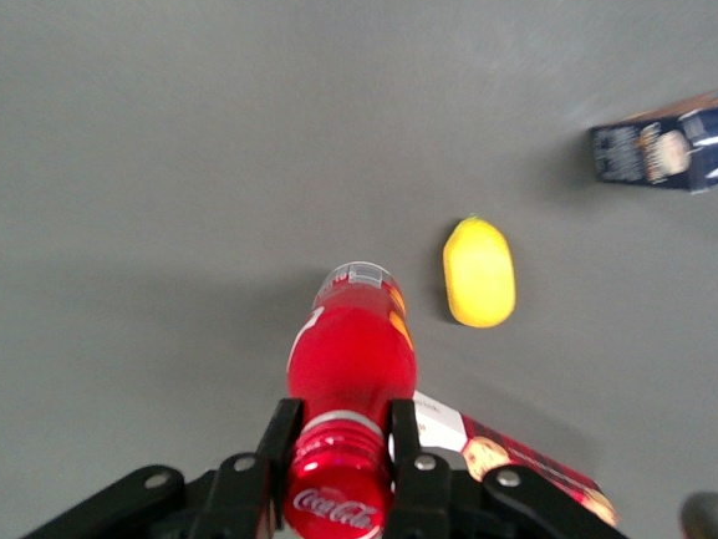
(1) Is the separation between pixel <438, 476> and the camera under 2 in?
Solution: no
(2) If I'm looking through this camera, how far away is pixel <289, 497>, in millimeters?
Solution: around 120 mm
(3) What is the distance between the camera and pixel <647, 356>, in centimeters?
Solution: around 39.6 cm
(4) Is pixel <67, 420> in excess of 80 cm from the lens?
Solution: no
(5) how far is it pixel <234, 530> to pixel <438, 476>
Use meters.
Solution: around 0.044 m
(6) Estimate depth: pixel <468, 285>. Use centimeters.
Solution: around 34.1 cm
